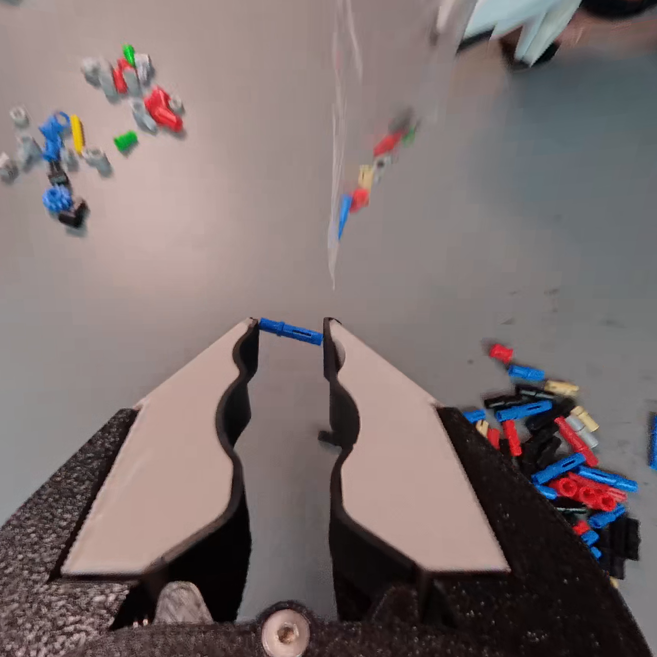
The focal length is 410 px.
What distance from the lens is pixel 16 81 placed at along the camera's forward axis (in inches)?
9.39

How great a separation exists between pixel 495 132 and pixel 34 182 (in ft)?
0.832

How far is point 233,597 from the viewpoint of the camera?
0.148 meters

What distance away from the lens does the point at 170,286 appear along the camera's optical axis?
0.199 m

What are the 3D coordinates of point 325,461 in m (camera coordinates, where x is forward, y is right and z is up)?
(0.174, -0.002, -0.058)

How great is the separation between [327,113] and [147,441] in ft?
0.740

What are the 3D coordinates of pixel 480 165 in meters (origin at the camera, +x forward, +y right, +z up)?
(0.247, 0.082, 0.088)

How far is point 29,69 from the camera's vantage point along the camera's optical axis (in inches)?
9.57

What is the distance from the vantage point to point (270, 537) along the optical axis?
159mm

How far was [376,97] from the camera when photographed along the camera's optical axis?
157mm

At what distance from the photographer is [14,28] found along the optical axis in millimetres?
254

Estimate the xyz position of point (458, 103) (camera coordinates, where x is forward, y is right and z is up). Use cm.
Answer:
(26.3, 7.3, 12.9)

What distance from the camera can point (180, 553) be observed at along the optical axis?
0.060m

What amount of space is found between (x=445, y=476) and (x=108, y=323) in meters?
0.170

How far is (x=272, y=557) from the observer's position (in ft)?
0.512
